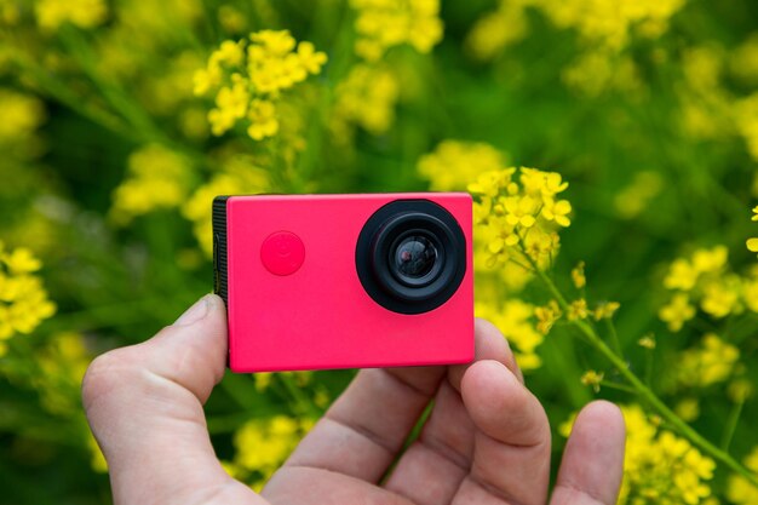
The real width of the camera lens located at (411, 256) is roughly three centimetres.
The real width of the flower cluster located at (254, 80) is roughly three centimetres.
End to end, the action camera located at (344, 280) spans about six centimetres.
